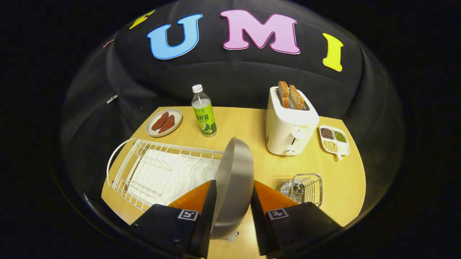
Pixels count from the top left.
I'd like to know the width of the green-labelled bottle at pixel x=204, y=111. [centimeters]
Approx. 5.7cm
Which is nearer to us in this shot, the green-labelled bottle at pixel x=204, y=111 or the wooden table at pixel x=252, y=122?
The green-labelled bottle
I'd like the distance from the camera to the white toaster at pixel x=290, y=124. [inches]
Approx. 9.7in
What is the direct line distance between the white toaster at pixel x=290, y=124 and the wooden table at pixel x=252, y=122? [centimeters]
Approx. 24.1cm
